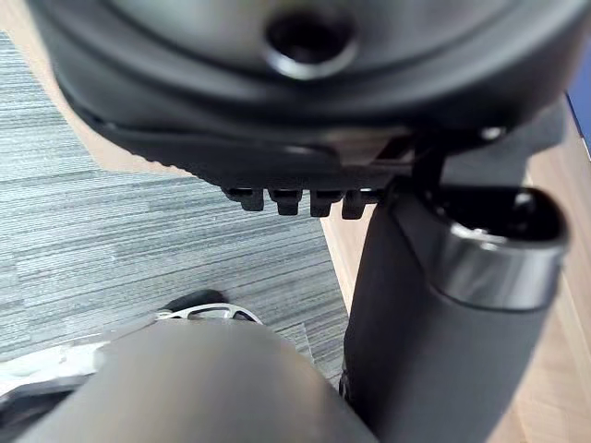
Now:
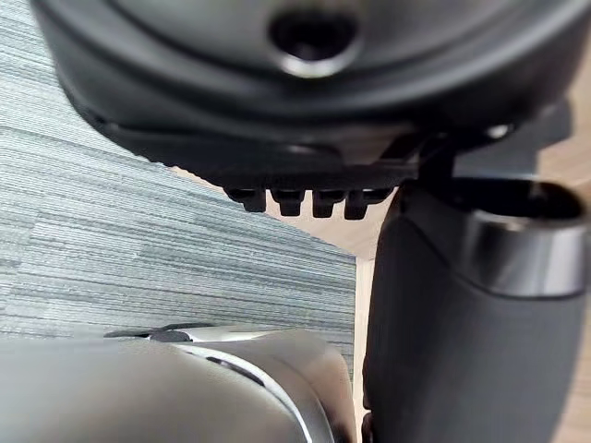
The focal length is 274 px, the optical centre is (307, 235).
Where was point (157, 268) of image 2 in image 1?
[137, 261]
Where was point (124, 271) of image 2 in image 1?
[111, 274]
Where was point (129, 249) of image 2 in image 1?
[106, 254]
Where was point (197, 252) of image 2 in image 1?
[165, 235]
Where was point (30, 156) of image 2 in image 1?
out of view
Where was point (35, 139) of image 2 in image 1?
out of view
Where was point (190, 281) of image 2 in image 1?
[171, 261]
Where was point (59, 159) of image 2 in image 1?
[4, 201]
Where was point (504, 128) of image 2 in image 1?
on the gripper
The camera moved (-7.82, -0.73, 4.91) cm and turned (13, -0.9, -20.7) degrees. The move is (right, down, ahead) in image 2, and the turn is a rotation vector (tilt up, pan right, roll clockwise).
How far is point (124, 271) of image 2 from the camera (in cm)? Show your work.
In image 1: (111, 274)
Lens distortion: small
Corrected for the turn = (111, 274) rotated by (-13, 0.9, 20.7) degrees = (100, 264)
Shift in x = 100 - 124 = -24 px
Pixels from centre = 100 - 307 = -207 px
Depth = (focal length * move right - pixels from centre * move ahead) / shift = (274 * (-7.82) - (-207) * 4.91) / (-24) = (-2142.68 - (-1016.37)) / (-24) = -1126.31 / (-24) = 46.9 cm
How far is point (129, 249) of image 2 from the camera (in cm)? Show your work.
In image 1: (106, 254)
Lens distortion: small
Corrected for the turn = (106, 254) rotated by (-13, 0.9, 20.7) degrees = (105, 243)
Shift in x = 105 - 129 = -24 px
Pixels from centre = 105 - 307 = -202 px
Depth = (focal length * move right - pixels from centre * move ahead) / shift = (274 * (-7.82) - (-202) * 4.91) / (-24) = (-2142.68 - (-991.82)) / (-24) = -1150.86 / (-24) = 48.0 cm
